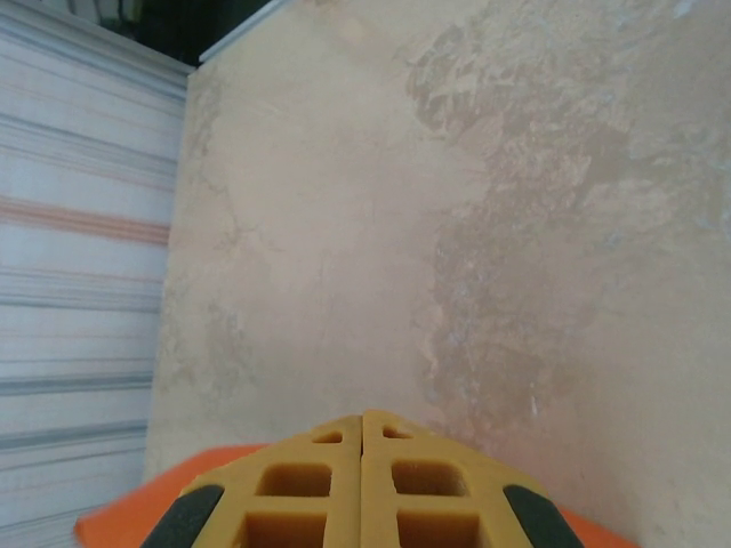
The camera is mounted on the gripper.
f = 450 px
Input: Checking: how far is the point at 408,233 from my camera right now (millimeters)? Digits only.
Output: 327
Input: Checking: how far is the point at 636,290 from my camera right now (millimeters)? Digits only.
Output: 217
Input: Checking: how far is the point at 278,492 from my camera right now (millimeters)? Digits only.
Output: 73
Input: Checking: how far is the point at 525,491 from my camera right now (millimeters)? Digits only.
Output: 62
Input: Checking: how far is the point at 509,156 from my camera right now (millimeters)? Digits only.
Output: 274
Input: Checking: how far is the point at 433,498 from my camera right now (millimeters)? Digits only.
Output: 61
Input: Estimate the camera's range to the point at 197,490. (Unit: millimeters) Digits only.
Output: 63
